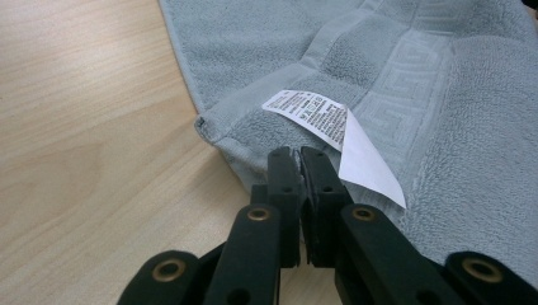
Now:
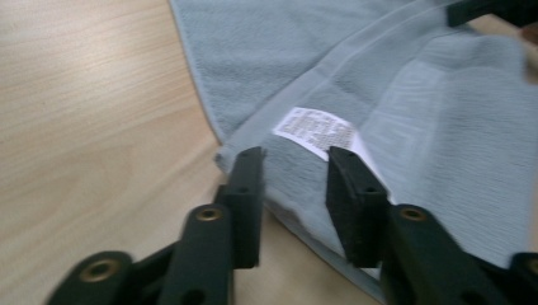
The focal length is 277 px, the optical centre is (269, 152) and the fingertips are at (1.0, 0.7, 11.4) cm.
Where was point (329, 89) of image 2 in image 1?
[317, 77]
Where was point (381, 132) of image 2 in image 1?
[376, 114]
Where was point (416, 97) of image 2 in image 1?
[415, 74]
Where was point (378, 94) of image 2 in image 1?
[373, 73]
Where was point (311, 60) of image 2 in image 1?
[306, 40]
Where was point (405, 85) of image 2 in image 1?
[403, 61]
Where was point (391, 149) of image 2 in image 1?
[386, 130]
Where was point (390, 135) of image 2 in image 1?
[385, 116]
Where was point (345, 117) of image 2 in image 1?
[337, 100]
